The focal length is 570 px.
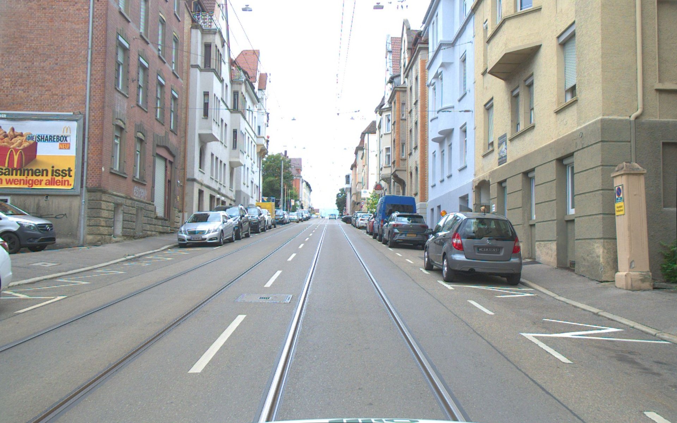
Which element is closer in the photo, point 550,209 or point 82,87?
point 550,209

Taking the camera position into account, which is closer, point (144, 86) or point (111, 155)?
point (111, 155)

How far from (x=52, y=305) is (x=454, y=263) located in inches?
323

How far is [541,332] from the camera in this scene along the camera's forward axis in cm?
750

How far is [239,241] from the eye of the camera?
2742 centimetres

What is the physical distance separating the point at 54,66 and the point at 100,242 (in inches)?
261

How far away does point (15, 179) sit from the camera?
21666 mm

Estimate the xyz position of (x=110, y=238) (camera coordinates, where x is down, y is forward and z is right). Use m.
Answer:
(1.15, 22.59, -9.26)

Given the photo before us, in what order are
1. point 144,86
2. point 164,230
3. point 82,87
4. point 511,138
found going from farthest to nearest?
point 164,230
point 144,86
point 82,87
point 511,138

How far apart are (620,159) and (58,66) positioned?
64.4 feet

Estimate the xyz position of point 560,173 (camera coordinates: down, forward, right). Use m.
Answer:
(-0.89, 15.50, 5.88)

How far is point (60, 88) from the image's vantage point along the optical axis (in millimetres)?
22029

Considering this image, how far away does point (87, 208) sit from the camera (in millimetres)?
21706

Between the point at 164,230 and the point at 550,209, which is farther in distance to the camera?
the point at 164,230

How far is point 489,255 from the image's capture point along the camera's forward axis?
42.2 feet

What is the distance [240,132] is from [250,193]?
43.6ft

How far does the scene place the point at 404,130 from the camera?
46.7 meters

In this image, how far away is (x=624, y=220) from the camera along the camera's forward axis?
1201 centimetres

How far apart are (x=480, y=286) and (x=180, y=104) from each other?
81.7ft

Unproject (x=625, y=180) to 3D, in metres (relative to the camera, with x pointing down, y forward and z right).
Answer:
(-0.55, 11.98, 5.92)

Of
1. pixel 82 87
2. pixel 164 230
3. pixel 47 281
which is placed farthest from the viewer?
pixel 164 230

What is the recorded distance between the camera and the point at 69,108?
22.0 meters

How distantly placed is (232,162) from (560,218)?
38.4 meters
